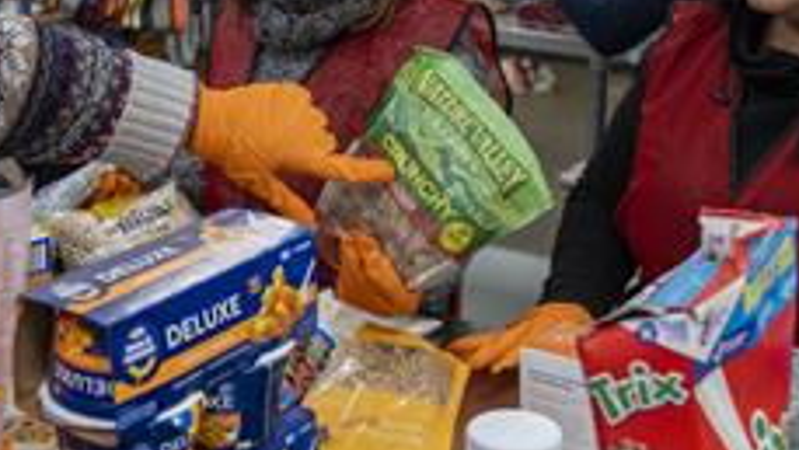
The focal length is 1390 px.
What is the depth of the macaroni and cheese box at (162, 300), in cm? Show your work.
Opposite edges: (47, 369), (315, 243)
Physical size ≈ 20.6 cm
Size in the image = √((315 - 47)² + (369 - 243)²) = 296 px
Distance from the camera = focal length × physical size / size in the image = 1390 × 20.6 / 296 = 96.7 cm
